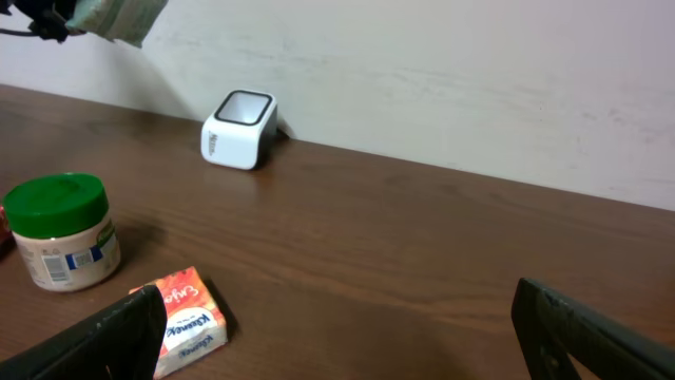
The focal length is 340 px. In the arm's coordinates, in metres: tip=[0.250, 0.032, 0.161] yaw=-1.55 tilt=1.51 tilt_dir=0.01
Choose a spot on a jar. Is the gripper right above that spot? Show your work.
Jar: pixel (61, 227)
Spot straight below the gripper: below the image
Gap right in the image: about -0.197 m
Gap up in the image: about 0.142 m
Image right, in the arm's axes = (cos(yaw), sin(yaw)) = (cos(-1.55), sin(-1.55)) = (0.021, -1.000)
Image up, in the arm's axes = (-sin(yaw), cos(yaw)) = (1.000, 0.021)
Move = gap right * image right + gap up * image up = -0.197 * (0.021, -1.000) + 0.142 * (1.000, 0.021) = (0.138, 0.200) m
New position = tip + move = (0.250, 0.032) + (0.138, 0.200) = (0.388, 0.232) m
Distance to move = sqrt(0.138^2 + 0.200^2) = 0.243 m
Lined up (within 0.02 m)? 0.243 >= 0.02, so no
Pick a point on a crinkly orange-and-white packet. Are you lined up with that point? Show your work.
Crinkly orange-and-white packet: pixel (195, 336)
Spot straight below the gripper: below the image
Gap right in the image: about -0.083 m
Gap up in the image: about 0.093 m
Image right, in the arm's axes = (cos(yaw), sin(yaw)) = (cos(-1.55), sin(-1.55)) = (0.021, -1.000)
Image up, in the arm's axes = (-sin(yaw), cos(yaw)) = (1.000, 0.021)
Move = gap right * image right + gap up * image up = -0.083 * (0.021, -1.000) + 0.093 * (1.000, 0.021) = (0.091, 0.085) m
New position = tip + move = (0.250, 0.032) + (0.091, 0.085) = (0.341, 0.117) m
Distance to move = sqrt(0.091^2 + 0.085^2) = 0.125 m
Lined up (within 0.02 m)? 0.125 >= 0.02, so no
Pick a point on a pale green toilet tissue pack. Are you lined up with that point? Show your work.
Pale green toilet tissue pack: pixel (116, 19)
Spot straight below the gripper: below the image
Gap right in the image: about -0.254 m
Gap up in the image: about 0.361 m
Image right, in the arm's axes = (cos(yaw), sin(yaw)) = (cos(-1.55), sin(-1.55)) = (0.021, -1.000)
Image up, in the arm's axes = (-sin(yaw), cos(yaw)) = (1.000, 0.021)
Move = gap right * image right + gap up * image up = -0.254 * (0.021, -1.000) + 0.361 * (1.000, 0.021) = (0.356, 0.262) m
New position = tip + move = (0.250, 0.032) + (0.356, 0.262) = (0.606, 0.294) m
Distance to move = sqrt(0.356^2 + 0.262^2) = 0.442 m
Lined up (within 0.02 m)? 0.442 >= 0.02, so no
